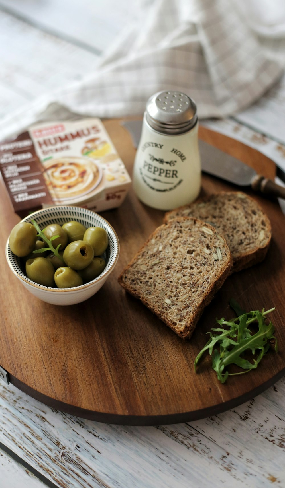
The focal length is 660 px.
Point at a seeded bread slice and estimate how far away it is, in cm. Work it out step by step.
Pixel: (178, 272)
Endpoints: (157, 315), (205, 224)
Span in pixels = sqrt((205 - 157)**2 + (315 - 224)**2) = 103 px
Physical span ~ 8.8 cm
Depth = focal length * physical span / span in pixels = 660 * 8.8 / 103 = 56.4 cm
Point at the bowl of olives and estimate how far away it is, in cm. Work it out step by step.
Pixel: (62, 253)
Endpoints: (6, 256), (118, 251)
Span in pixels = sqrt((118 - 6)**2 + (256 - 251)**2) = 112 px
Physical span ~ 9.1 cm
Depth = focal length * physical span / span in pixels = 660 * 9.1 / 112 = 53.6 cm
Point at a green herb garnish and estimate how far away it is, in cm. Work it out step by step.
Pixel: (238, 342)
Endpoints: (195, 370), (274, 309)
Span in pixels = sqrt((274 - 195)**2 + (370 - 309)**2) = 100 px
Physical span ~ 8.0 cm
Depth = focal length * physical span / span in pixels = 660 * 8.0 / 100 = 52.8 cm
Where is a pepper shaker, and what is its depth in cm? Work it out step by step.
Pixel: (168, 152)
Endpoints: (164, 209), (172, 91)
Span in pixels = sqrt((172 - 164)**2 + (209 - 91)**2) = 118 px
Physical span ~ 10.8 cm
Depth = focal length * physical span / span in pixels = 660 * 10.8 / 118 = 60.4 cm
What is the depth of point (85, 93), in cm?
78.1
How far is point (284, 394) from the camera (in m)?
0.548
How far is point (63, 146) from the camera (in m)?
0.648
